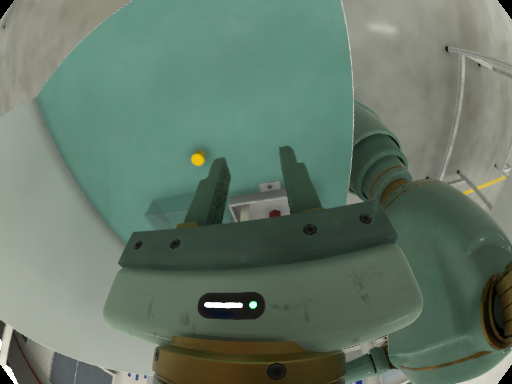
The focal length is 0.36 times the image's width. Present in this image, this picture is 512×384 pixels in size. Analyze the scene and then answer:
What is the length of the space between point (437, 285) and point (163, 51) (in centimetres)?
57.6

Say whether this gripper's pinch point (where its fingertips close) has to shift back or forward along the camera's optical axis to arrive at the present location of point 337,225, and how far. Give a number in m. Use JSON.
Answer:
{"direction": "back", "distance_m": 0.093}

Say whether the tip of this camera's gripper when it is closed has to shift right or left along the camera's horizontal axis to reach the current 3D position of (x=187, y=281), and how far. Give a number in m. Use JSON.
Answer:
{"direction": "left", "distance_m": 0.020}

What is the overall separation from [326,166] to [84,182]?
60.4cm

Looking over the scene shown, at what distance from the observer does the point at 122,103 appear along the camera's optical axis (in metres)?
0.25

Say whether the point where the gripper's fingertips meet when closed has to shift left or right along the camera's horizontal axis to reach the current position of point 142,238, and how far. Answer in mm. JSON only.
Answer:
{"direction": "left", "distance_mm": 49}

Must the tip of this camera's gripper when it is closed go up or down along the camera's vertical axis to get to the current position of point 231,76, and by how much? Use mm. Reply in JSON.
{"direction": "up", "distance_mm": 146}

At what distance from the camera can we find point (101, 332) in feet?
0.97

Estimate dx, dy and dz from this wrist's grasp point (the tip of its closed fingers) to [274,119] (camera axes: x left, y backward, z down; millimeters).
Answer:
(-31, -130, -91)

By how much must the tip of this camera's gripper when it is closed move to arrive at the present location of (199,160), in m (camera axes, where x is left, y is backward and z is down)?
(0.094, -0.152, -0.029)

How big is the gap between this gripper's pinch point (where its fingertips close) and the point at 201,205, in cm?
6.5

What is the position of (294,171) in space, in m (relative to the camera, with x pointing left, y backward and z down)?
(-0.023, -0.109, -0.012)

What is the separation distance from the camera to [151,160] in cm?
32.5

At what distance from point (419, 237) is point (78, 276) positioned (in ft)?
2.65

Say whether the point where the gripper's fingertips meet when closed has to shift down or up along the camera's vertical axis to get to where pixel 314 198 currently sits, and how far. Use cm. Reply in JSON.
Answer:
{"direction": "down", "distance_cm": 2.8}

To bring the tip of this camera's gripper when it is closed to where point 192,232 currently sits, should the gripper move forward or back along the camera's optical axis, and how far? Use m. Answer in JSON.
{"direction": "back", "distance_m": 0.082}

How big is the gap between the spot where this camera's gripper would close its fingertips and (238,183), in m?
0.21

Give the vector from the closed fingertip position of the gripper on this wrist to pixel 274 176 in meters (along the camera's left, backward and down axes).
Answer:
(-0.037, -0.199, -0.005)

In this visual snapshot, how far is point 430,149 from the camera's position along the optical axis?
1.09 m

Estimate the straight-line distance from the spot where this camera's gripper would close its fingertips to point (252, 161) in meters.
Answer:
0.18
